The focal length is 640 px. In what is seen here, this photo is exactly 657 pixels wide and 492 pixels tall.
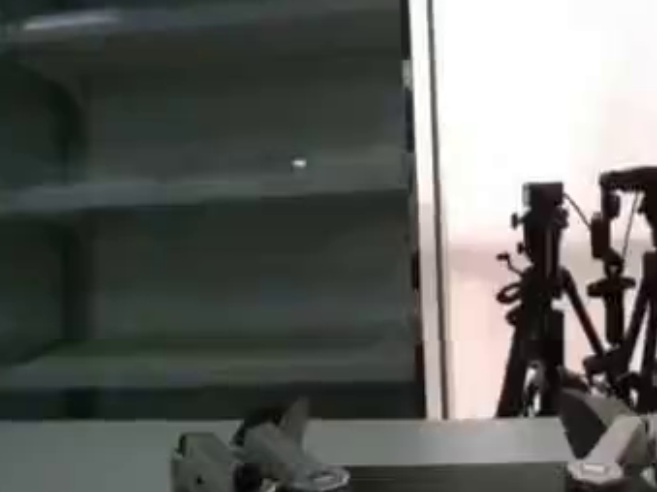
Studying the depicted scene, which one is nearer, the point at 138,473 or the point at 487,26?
the point at 138,473

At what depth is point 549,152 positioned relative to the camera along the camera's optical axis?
163.7 centimetres

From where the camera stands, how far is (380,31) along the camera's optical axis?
1.362 metres

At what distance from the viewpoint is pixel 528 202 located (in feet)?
4.005

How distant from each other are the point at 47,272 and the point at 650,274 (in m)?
1.374

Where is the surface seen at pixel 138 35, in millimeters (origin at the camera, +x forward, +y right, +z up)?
(1349, -368, 413)

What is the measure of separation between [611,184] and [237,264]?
35.70 inches

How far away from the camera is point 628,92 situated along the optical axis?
1.605 metres

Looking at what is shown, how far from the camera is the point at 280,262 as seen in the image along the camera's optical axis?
63.77 inches

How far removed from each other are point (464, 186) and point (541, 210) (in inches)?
18.84

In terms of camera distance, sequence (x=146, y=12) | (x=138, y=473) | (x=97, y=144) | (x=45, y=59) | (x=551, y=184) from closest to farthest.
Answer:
(x=138, y=473), (x=551, y=184), (x=146, y=12), (x=45, y=59), (x=97, y=144)

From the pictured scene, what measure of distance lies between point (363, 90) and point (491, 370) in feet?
2.544

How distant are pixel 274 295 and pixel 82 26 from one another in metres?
0.706

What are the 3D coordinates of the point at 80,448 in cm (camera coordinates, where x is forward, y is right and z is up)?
(67.9, -24.7, -20.5)

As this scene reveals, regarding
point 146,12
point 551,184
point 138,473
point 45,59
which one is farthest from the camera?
point 45,59

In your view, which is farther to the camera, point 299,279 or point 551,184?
point 299,279

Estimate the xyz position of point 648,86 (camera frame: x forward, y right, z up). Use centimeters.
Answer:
(159.6, 83.6, 42.1)

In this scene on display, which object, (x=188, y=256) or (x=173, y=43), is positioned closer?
(x=173, y=43)

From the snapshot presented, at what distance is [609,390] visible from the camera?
4.036 ft

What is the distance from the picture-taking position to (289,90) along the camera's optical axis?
162.7 centimetres

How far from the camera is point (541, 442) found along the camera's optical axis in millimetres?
571

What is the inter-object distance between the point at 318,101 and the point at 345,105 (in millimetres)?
68

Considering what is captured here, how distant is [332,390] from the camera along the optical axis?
1561 millimetres
